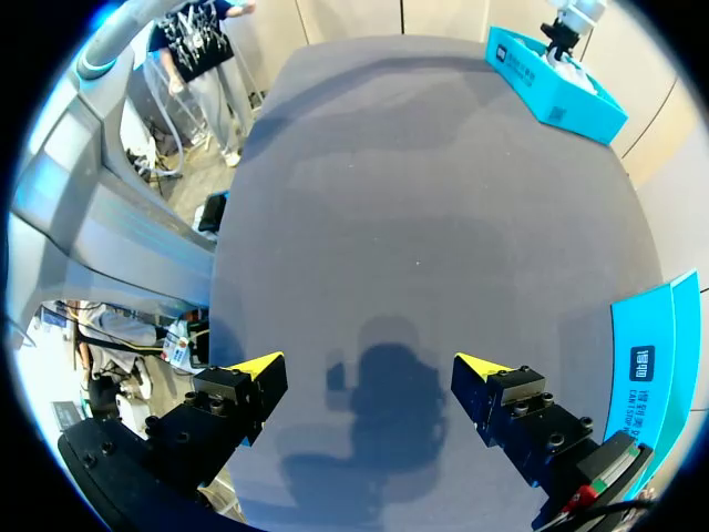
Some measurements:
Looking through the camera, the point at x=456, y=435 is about 8.6 inches away.
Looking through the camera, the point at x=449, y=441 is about 8.5 inches away.
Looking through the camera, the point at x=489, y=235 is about 11.1 inches away.
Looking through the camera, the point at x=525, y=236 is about 10.8 inches away.
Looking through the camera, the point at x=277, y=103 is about 16.4 inches away.
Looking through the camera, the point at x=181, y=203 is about 54.9 inches away.
